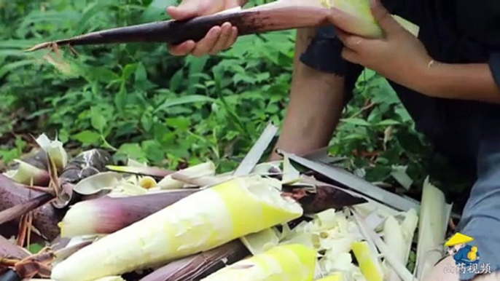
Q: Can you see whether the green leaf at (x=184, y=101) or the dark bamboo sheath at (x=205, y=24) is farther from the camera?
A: The green leaf
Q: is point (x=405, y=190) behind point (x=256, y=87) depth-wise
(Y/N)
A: N
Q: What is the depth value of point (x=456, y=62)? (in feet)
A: About 6.1 ft
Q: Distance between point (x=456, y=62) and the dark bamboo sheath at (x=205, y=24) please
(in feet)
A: About 1.3 ft
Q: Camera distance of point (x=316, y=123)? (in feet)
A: About 7.0 ft
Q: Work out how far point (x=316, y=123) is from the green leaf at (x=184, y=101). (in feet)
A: About 1.3 ft
